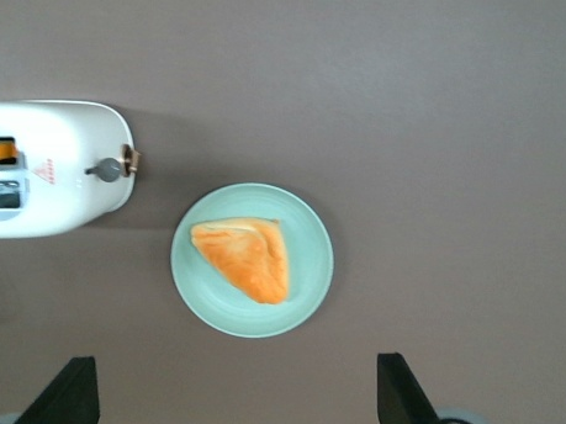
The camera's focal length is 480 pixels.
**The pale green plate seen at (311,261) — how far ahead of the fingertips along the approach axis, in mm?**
436 mm along the approach axis.

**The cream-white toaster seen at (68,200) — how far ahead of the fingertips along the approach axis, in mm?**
289 mm along the approach axis.

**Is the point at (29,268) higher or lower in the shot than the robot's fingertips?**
In the shot, the point at (29,268) appears higher than the robot's fingertips.

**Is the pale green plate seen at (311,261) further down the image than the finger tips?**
No.

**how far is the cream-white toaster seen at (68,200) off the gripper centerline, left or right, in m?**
My estimate is 0.181 m left.

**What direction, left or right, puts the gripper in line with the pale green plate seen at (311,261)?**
Right!

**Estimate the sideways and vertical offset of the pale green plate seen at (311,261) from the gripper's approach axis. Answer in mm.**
Move 57 mm right and 96 mm down.

